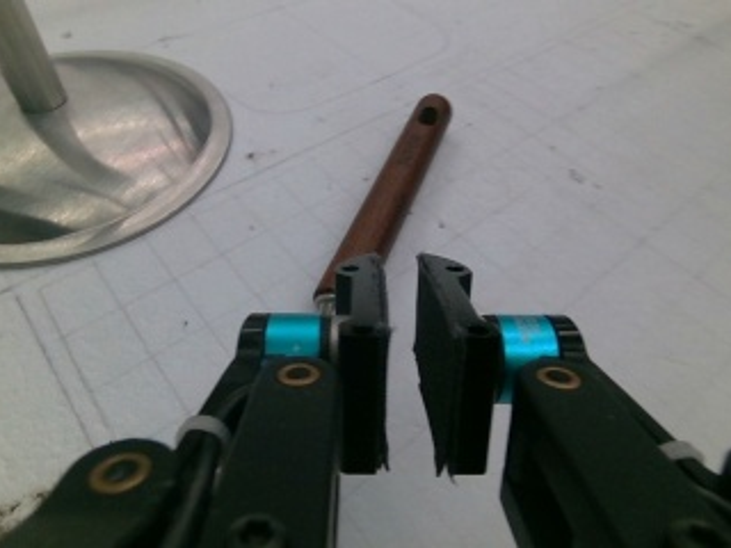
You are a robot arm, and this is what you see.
How far would I have to move to get from the point at <439, 494> to the point at <69, 46> in a straight line? Use mm.
Answer:
Around 290 mm.
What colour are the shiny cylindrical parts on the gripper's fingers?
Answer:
Bright turquoise blue
What's the range from the camera to the point at <439, 494>? Use mm.
Answer:
Around 130 mm.
What's the spatial distance between the point at <391, 188> and the point at <659, 327>? Use mm.
Answer:
Around 106 mm.
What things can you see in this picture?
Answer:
A handle with a hole in its end, a round metal object with a post, and a two-fingered gripper over a flat surface with faint lines.
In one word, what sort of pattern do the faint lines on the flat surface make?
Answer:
Grid
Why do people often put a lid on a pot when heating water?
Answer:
A lid traps heat and steam, so the water boils sooner and uses less energy.
